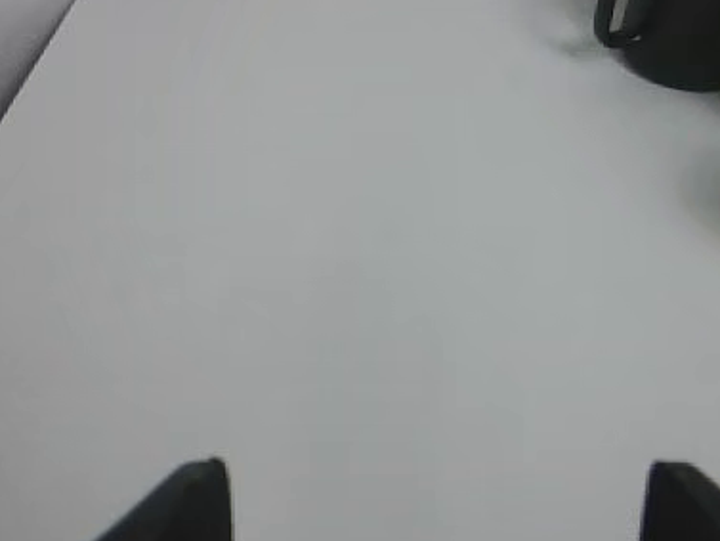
what depth is the spot at (573, 8) at
It's roughly 0.645 m from the lens.
closer to camera: the spot at (665, 226) or the spot at (46, 23)?
the spot at (665, 226)
In the actual world, the spot at (694, 226) is how far from the spot at (46, 23)?
approx 0.441 m
Please compute the straight-line distance between the spot at (239, 153) and the spot at (573, 8).
Around 0.266 m.
Give the 3D distance separating the spot at (669, 33) and the spot at (665, 226).
That's roughly 0.139 m.
